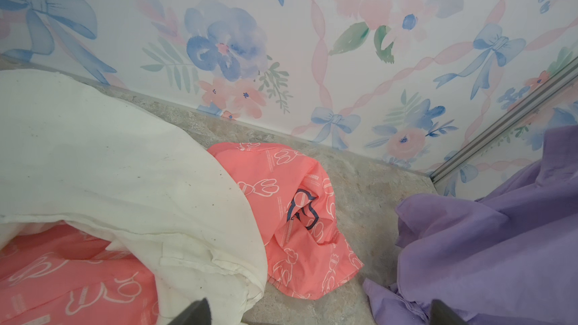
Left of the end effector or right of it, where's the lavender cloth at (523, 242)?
Going by the photo, right.

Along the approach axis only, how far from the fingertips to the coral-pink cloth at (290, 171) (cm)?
The coral-pink cloth at (290, 171) is 27.8 cm ahead.

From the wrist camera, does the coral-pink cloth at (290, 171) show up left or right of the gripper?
The coral-pink cloth at (290, 171)? left.

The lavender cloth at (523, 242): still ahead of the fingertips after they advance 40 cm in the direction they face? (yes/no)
no

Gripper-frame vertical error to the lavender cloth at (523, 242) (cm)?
Move 9.7 cm down.

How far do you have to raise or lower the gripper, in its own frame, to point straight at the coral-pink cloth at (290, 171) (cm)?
Move the gripper 6.4 cm down.

